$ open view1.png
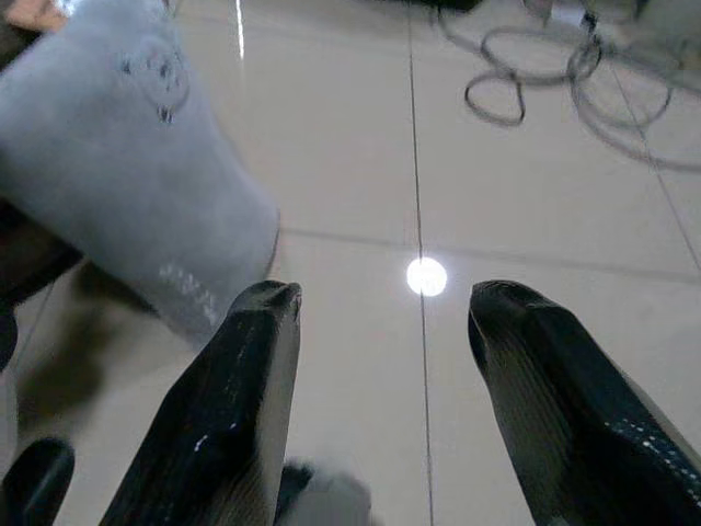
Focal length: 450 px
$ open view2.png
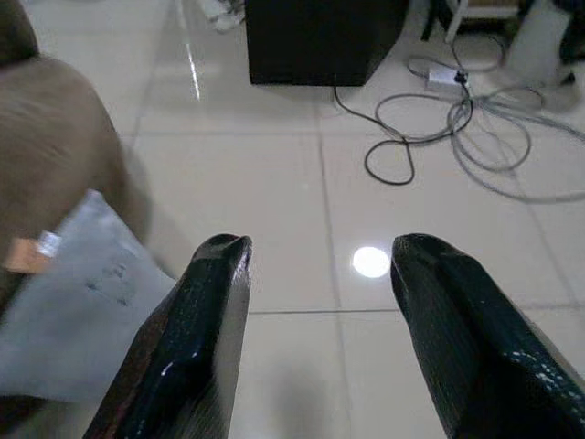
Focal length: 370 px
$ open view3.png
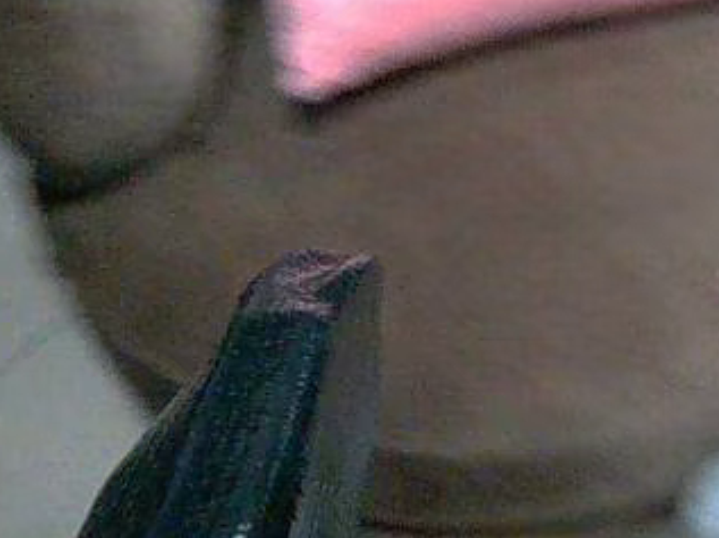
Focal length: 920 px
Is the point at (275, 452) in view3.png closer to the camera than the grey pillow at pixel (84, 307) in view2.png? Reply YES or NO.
YES.
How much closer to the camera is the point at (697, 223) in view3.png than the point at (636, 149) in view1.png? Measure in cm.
42.6 centimetres.
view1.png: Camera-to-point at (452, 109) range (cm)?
96.7 centimetres.
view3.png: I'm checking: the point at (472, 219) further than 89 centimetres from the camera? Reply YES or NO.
NO.
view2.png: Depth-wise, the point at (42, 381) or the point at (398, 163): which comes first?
The point at (42, 381).
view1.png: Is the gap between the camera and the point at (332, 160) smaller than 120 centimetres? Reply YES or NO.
YES.
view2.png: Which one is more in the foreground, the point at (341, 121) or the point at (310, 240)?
The point at (310, 240).
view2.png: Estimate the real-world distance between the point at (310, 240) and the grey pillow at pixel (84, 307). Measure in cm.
54.0 centimetres.
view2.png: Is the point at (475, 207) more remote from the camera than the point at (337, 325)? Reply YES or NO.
YES.
